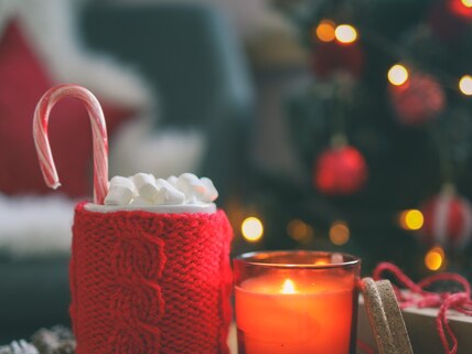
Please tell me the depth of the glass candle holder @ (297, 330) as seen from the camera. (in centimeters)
59.8 cm
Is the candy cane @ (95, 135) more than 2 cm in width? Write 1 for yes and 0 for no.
1
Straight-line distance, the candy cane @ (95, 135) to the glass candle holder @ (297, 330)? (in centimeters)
17.0 cm
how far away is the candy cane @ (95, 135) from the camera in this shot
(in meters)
0.622 m
